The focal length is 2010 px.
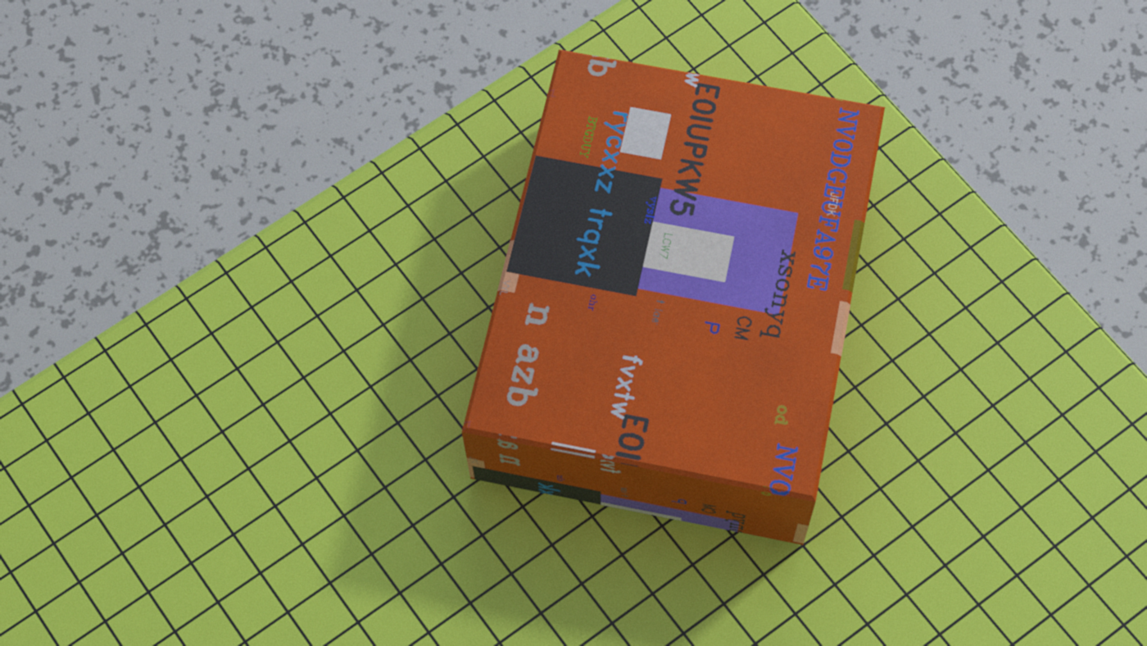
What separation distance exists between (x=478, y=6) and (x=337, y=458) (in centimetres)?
87.6

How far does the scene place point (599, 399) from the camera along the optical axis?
1.228 feet

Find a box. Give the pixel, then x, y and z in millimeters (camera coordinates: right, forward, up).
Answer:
(676, 297), at (20, 382, 5)

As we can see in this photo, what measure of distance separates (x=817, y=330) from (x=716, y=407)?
0.025 meters

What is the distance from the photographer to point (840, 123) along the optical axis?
0.397 m

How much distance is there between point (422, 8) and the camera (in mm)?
1247

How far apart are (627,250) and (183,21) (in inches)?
35.90

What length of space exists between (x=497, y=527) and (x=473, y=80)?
854 millimetres

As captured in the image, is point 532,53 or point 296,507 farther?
point 532,53

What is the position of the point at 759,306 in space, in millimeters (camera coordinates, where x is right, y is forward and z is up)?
(35, 381, 3)

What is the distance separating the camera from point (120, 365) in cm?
40.9

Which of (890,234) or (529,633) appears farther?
(890,234)

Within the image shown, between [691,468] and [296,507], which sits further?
[296,507]

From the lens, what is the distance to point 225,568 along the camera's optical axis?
15.39 inches

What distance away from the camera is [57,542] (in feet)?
1.292

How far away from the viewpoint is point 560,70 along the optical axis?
403mm

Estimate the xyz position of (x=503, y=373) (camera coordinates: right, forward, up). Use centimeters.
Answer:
(-1.3, 37.7, -0.9)

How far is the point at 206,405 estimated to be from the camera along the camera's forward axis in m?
0.405
